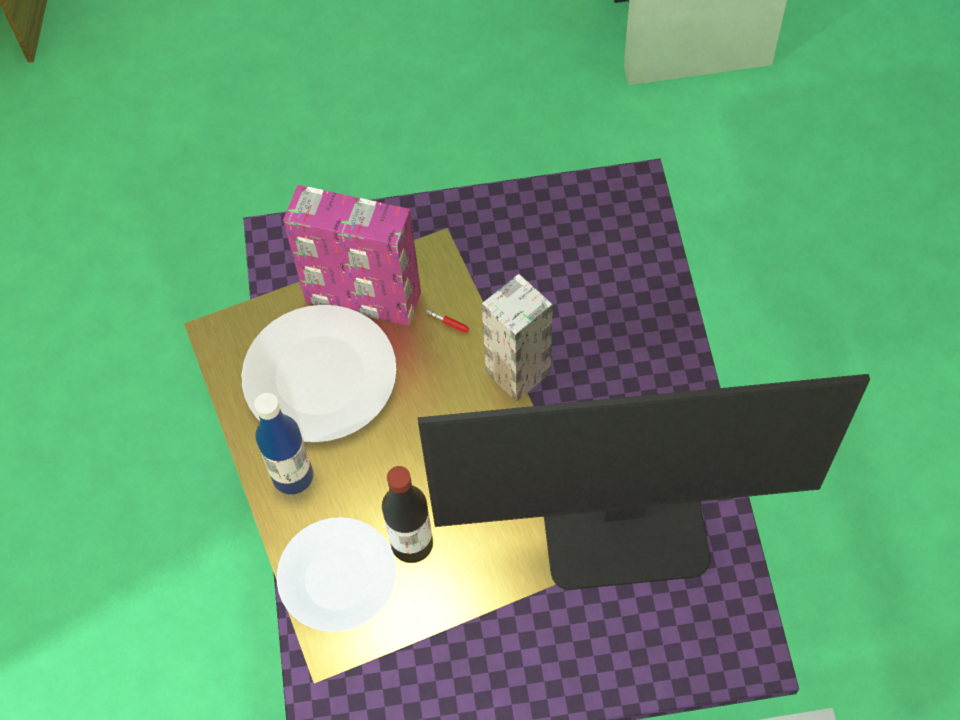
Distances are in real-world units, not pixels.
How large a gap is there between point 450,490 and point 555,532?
0.232m

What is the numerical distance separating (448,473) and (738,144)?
5.170ft

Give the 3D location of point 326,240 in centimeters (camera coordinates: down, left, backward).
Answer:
(-16.7, 21.5, -198.5)

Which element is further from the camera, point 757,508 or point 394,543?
point 757,508

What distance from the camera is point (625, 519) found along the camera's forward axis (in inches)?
77.59

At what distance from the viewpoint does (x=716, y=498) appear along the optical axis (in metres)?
1.908

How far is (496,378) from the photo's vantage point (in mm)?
2078

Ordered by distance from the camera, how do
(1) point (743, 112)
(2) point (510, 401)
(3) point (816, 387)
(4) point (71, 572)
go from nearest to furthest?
1. (3) point (816, 387)
2. (2) point (510, 401)
3. (4) point (71, 572)
4. (1) point (743, 112)

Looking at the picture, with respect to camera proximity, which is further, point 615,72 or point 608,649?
point 615,72

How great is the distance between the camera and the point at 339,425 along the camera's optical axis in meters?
2.053

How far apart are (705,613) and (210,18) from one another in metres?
2.014

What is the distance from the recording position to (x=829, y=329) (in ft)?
9.359

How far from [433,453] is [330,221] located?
17.02 inches

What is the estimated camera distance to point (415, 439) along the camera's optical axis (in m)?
2.052

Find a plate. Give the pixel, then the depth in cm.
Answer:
(336,574), 195.4 cm

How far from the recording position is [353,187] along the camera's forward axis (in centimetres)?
305.4

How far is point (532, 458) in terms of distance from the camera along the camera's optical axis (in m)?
1.736

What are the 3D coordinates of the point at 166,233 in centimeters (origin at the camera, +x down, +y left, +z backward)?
(-26.9, 66.7, -301.2)
